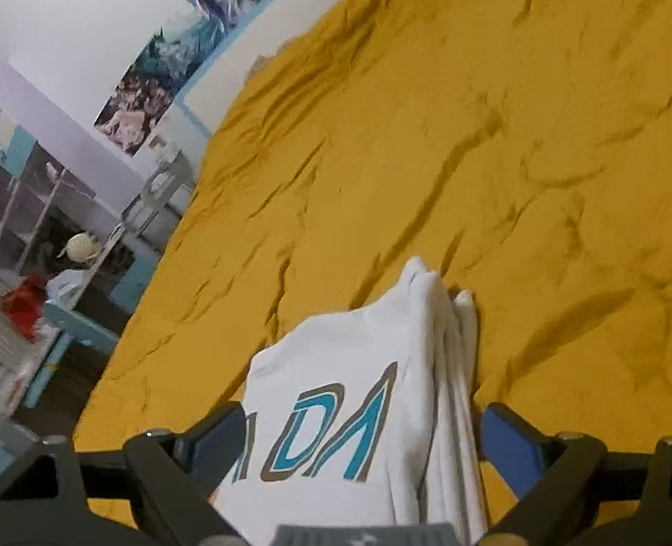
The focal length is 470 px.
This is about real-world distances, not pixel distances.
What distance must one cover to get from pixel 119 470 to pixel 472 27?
94.4cm

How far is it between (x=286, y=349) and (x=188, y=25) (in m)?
1.857

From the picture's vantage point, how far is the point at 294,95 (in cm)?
147.7

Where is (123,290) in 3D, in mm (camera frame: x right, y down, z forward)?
(-1060, 80, 2210)

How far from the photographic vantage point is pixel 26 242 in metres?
2.407

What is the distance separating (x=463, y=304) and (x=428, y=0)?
122.6cm

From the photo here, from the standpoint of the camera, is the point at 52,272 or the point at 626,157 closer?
the point at 626,157

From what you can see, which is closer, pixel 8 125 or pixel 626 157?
pixel 626 157

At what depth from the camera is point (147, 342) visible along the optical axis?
1.018 metres

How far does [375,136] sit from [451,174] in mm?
329

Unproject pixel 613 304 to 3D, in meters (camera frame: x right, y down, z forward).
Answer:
(0.143, 0.015, 0.216)

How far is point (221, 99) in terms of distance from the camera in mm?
1959

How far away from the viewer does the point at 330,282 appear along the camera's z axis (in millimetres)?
517

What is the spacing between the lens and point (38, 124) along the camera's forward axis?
194.4cm

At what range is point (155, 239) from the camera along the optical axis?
201.4cm

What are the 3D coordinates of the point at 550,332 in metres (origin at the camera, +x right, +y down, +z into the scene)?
(0.114, 0.031, 0.236)

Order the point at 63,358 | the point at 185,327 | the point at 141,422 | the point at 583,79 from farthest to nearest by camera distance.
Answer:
the point at 63,358
the point at 185,327
the point at 141,422
the point at 583,79

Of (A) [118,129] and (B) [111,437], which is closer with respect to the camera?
(B) [111,437]

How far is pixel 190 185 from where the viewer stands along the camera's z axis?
2.044 m

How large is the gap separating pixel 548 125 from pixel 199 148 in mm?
1978

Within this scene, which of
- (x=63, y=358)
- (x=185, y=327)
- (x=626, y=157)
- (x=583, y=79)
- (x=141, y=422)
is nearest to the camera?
(x=626, y=157)

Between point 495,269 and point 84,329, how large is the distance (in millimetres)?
1494

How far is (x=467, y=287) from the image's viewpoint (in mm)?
334
